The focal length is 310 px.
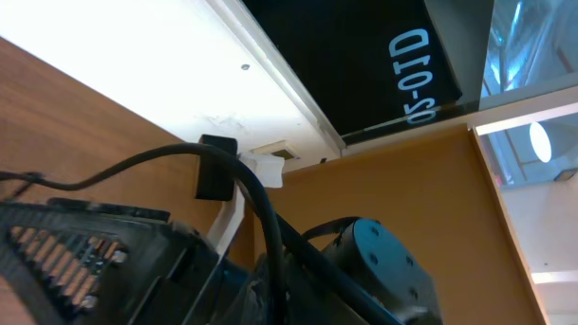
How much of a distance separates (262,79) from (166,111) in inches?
10.65

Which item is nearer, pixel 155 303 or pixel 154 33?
pixel 155 303

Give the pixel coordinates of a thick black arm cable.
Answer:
[256, 194]

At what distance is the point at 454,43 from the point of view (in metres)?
0.714

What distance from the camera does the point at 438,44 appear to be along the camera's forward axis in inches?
28.08

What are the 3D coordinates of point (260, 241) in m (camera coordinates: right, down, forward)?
(-0.107, 0.294, 1.154)

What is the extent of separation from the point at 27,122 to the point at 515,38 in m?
1.043

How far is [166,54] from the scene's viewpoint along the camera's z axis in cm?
61.1

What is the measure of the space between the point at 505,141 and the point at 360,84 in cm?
120.6

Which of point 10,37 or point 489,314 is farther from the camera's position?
point 489,314

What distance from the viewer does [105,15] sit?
20.52 inches

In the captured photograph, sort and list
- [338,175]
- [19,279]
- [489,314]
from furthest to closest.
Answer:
[338,175], [489,314], [19,279]

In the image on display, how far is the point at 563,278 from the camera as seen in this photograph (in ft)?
5.299

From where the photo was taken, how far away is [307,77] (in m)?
0.784

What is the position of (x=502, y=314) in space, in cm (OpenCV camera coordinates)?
(52.5, 37.3, 75.8)

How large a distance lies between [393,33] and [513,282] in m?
0.680

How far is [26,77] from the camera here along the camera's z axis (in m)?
0.562

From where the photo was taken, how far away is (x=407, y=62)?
0.761 m
